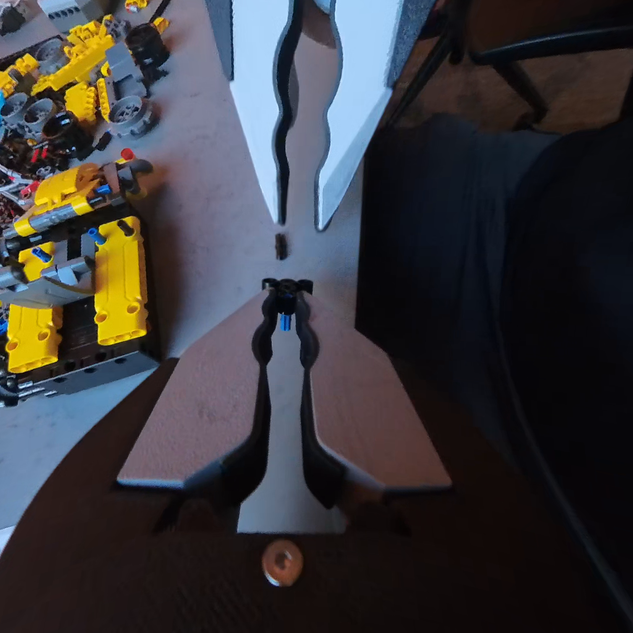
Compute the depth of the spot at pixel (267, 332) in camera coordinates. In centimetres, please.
Approximately 10.6 cm
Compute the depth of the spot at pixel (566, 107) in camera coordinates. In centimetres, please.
Approximately 104.4 cm
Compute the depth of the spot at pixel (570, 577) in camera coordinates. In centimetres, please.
Approximately 5.4 cm
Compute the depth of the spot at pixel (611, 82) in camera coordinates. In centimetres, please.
Approximately 105.6 cm
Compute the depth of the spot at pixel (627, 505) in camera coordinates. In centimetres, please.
Approximately 16.6 cm
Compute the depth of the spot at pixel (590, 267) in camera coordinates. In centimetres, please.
Approximately 17.0 cm
